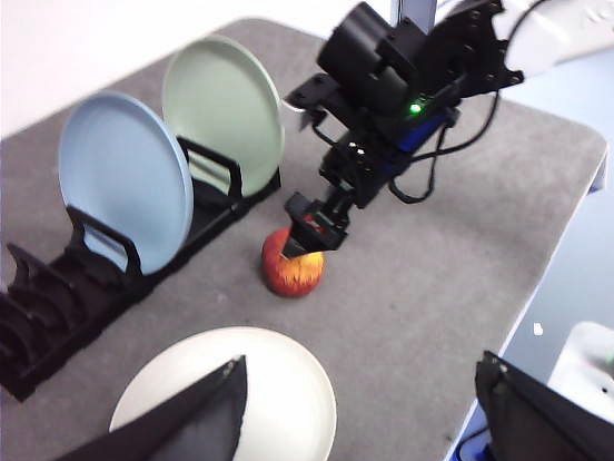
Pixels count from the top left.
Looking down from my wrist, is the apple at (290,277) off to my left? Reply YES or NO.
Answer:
YES.
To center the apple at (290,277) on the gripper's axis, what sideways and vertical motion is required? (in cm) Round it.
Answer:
left by 8, down by 13
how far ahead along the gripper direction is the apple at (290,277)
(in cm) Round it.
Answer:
40
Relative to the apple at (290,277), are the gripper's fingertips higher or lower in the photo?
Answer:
Lower.
